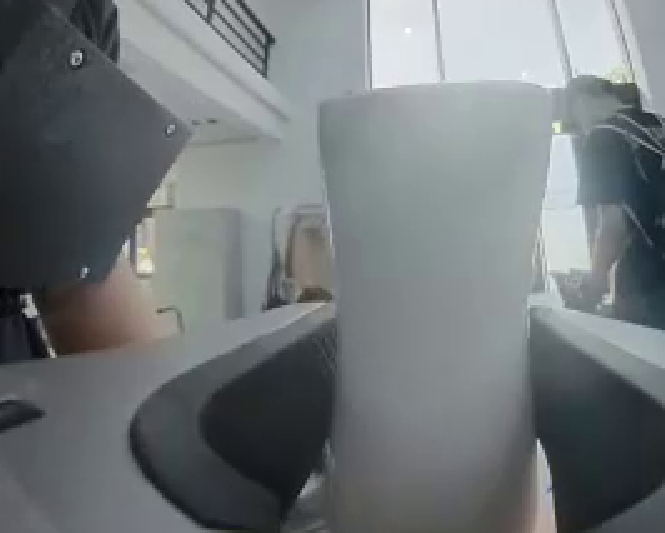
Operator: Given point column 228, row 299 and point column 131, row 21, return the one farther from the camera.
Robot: point column 228, row 299
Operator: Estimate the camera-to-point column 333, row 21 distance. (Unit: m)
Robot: 5.22
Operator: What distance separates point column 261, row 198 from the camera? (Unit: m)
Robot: 5.65
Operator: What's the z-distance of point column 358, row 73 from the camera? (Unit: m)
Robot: 5.22
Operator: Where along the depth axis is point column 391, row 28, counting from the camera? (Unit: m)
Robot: 5.29
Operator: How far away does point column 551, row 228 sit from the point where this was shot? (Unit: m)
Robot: 5.18
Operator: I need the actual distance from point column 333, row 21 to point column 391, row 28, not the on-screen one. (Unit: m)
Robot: 0.98
